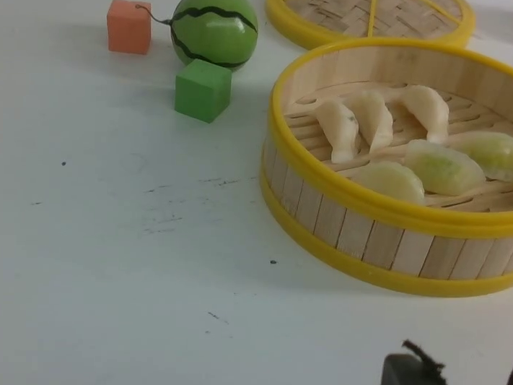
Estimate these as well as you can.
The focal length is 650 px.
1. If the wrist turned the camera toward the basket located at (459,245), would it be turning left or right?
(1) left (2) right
2
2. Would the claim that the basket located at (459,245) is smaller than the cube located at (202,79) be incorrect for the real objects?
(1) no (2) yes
2
